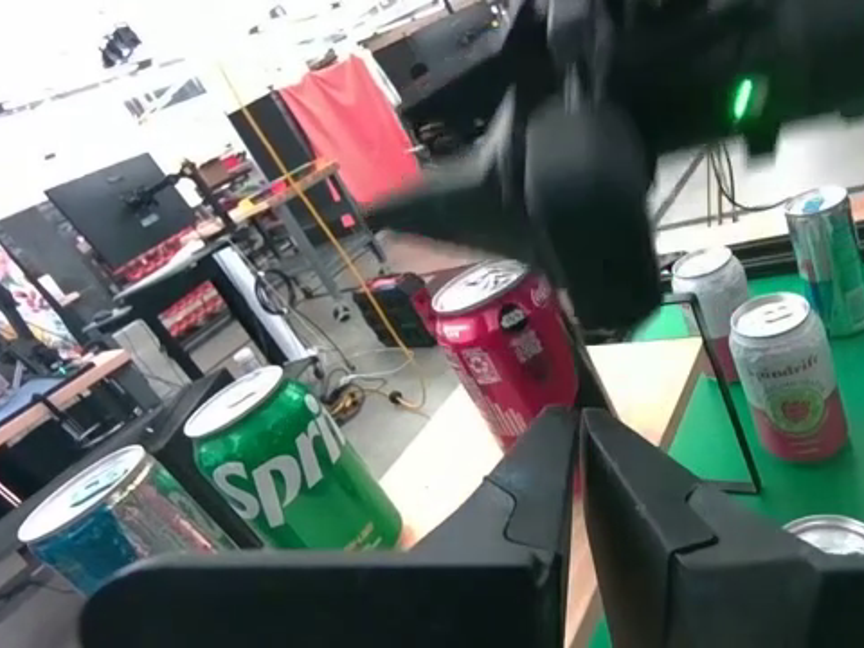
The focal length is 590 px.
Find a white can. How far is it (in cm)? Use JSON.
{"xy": [778, 341], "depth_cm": 40.0}
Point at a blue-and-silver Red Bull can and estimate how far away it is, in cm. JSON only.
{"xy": [818, 213], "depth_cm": 50.2}
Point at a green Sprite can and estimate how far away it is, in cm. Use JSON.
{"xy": [278, 459], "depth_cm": 28.2}
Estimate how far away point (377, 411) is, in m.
2.752
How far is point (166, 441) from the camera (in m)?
1.940
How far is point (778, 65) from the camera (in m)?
0.175
